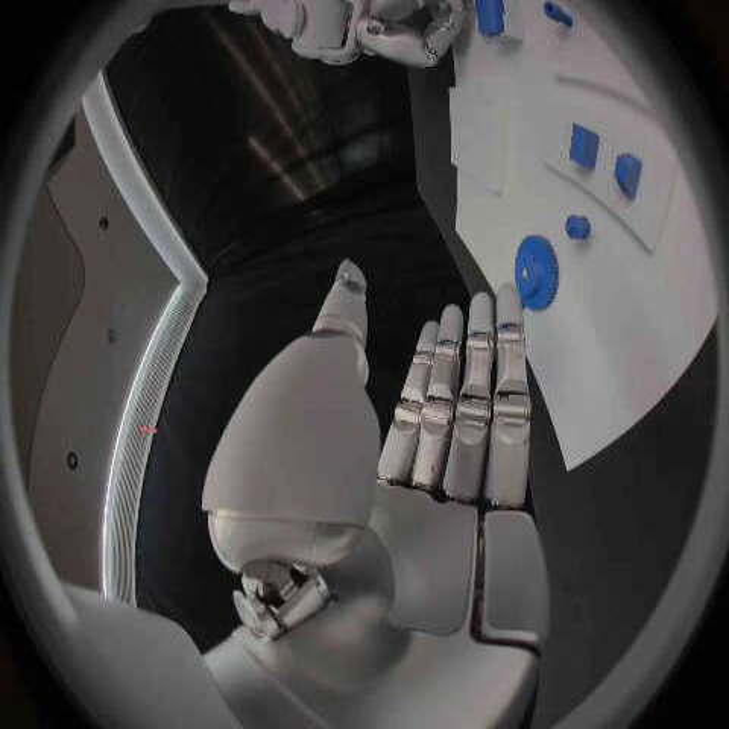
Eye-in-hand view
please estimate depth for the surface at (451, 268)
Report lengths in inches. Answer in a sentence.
From the viewpoint of this photo, the surface at (451, 268) is 36.6 inches away.
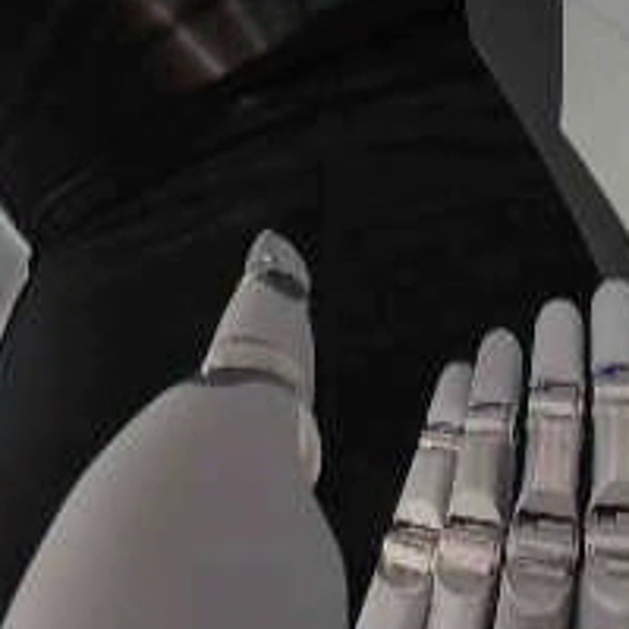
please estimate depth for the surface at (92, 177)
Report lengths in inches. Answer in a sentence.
From the viewpoint of this photo, the surface at (92, 177) is 61.1 inches away.
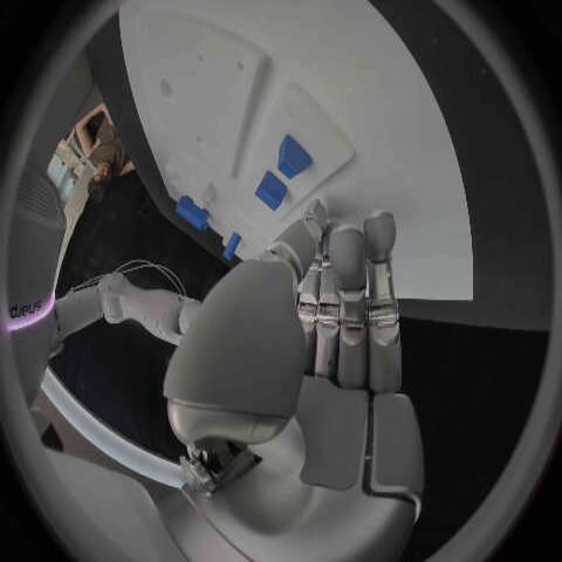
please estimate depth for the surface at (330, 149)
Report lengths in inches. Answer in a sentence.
From the viewpoint of this photo, the surface at (330, 149) is 3.1 inches away.
